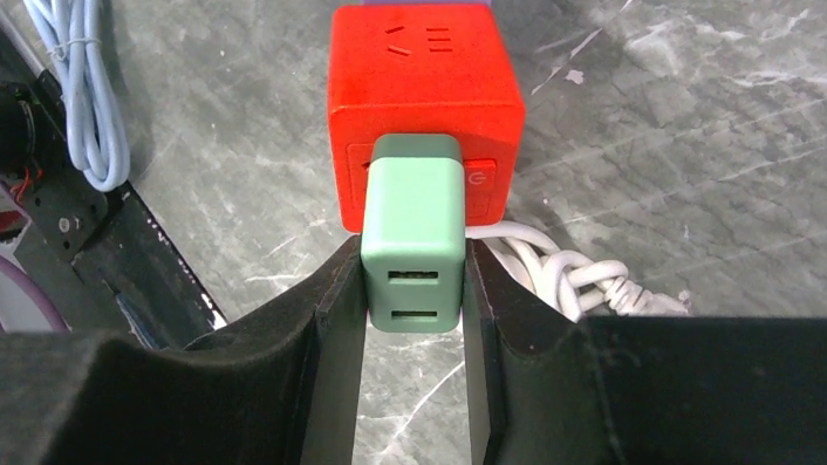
To fit around the teal plug seen at (x=414, y=203), the fingers should spread 25 millimeters.
The estimate for the length of the teal plug seen at (x=414, y=203) is 55 millimeters.
The straight-line distance between the red cube adapter seen at (x=421, y=68) and the teal plug seen at (x=414, y=203) is 48 millimeters.
